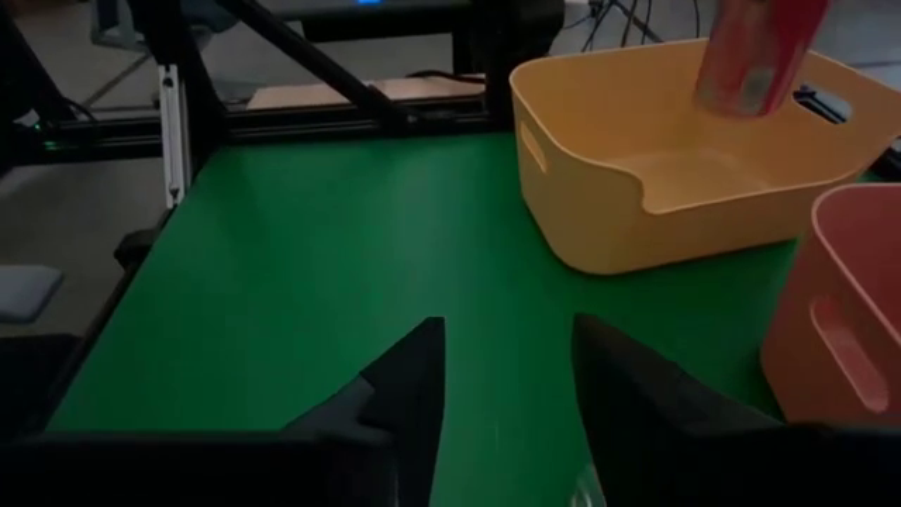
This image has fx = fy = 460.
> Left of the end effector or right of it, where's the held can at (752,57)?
Right
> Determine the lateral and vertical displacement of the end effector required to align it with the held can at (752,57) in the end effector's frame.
21.0 cm to the right; 7.6 cm up
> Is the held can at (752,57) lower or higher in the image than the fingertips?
Higher
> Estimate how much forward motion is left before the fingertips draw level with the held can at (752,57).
27.1 cm
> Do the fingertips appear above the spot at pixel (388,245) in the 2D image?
No
